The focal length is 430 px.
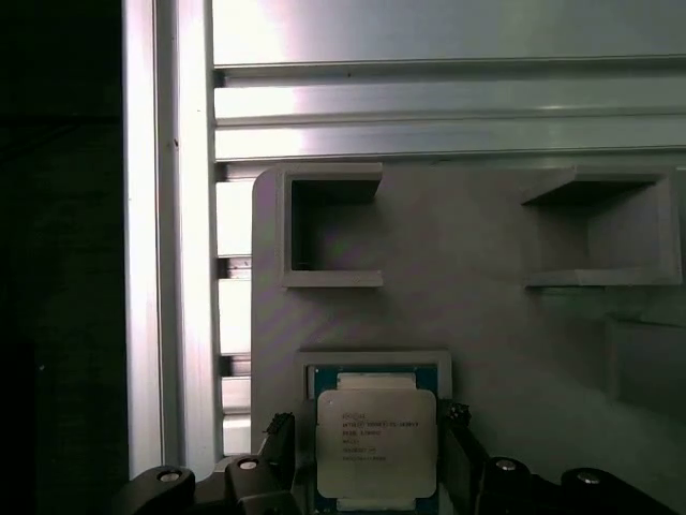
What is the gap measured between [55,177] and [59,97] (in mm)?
194

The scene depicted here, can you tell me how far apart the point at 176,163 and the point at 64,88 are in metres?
1.094

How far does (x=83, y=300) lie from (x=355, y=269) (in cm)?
104.1

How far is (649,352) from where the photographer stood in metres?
0.149

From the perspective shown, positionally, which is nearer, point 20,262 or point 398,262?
point 398,262

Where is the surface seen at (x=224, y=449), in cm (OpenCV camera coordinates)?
(-4.8, 7.5, 17.1)

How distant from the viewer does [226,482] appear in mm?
104

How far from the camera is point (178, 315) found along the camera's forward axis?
0.175m

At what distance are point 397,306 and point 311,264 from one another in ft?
0.124

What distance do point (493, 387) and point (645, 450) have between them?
0.066m

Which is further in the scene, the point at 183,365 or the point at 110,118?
the point at 110,118

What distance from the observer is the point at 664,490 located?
6.60 inches

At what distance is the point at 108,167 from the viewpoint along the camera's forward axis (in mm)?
1011

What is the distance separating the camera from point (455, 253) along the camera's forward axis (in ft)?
0.559

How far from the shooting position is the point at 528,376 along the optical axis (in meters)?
0.168

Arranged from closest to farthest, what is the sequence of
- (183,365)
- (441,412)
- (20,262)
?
(441,412) → (183,365) → (20,262)

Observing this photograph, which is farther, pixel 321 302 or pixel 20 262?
pixel 20 262

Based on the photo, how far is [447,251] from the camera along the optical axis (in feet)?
0.559

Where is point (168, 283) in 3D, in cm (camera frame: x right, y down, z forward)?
(-7.1, 0.8, 17.4)

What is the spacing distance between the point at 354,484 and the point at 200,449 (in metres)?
0.066

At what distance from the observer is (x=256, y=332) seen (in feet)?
0.551

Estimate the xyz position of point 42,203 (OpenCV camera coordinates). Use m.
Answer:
(-0.718, -0.144, 1.008)

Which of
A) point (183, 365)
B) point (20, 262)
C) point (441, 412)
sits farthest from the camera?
point (20, 262)
